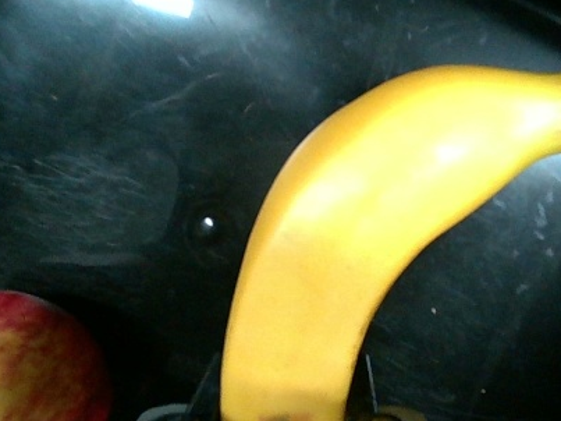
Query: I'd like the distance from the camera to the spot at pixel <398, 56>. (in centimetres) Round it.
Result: 16
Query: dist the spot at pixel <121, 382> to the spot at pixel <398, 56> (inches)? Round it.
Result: 6
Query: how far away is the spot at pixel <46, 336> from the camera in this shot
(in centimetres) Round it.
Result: 16
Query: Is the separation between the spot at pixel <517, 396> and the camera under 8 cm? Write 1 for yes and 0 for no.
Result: 0
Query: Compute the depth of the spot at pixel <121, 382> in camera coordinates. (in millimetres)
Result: 193
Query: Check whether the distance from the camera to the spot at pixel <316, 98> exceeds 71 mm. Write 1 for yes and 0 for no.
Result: 1
